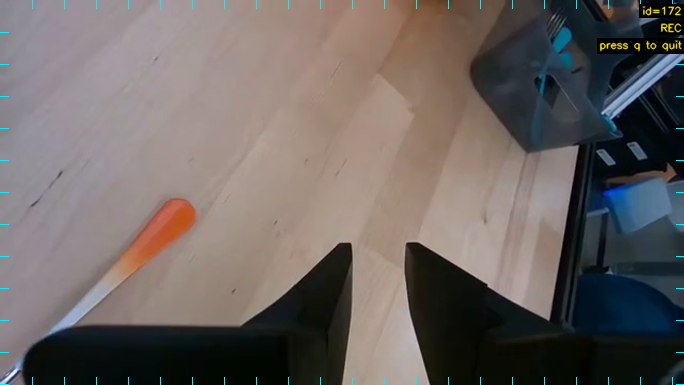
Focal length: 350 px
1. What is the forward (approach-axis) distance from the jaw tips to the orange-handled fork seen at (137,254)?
5.6 cm
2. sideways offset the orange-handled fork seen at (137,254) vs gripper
Left: 11.6 cm
